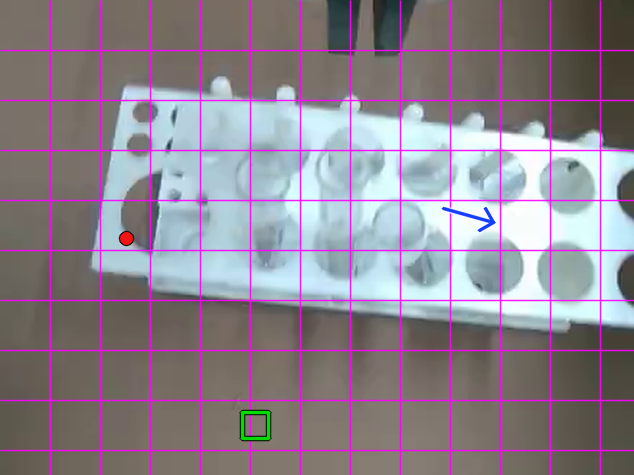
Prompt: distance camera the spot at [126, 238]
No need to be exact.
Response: 196 millimeters

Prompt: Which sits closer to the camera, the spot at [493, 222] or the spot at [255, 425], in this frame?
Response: the spot at [493, 222]

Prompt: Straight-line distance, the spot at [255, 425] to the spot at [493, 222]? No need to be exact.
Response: 157 millimeters

